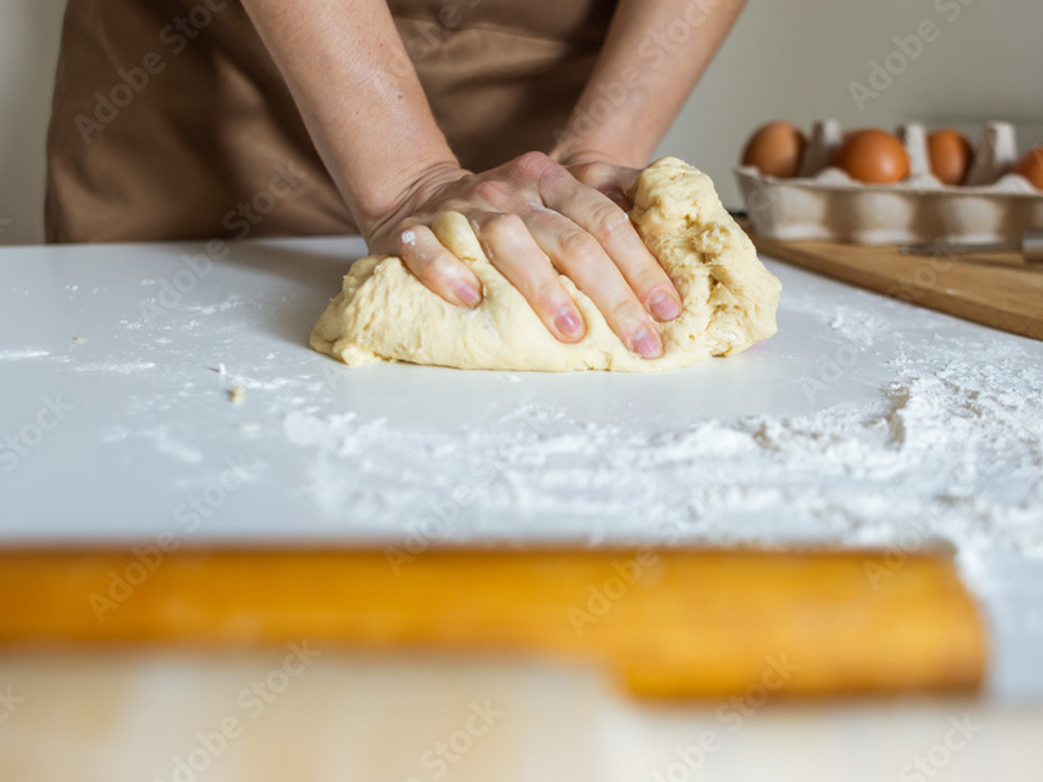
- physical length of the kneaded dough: 186 mm
